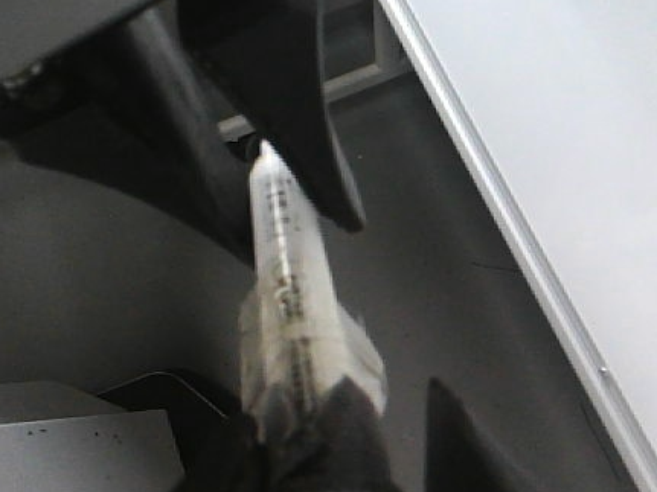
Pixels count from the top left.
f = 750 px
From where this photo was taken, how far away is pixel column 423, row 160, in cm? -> Close to 116.2 centimeters.
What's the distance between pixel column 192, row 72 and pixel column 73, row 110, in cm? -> It's about 3.6 centimeters.
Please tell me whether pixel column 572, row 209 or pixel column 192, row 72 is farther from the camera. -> Pixel column 572, row 209, by depth.
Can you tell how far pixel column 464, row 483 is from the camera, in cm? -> 8.8 centimeters.
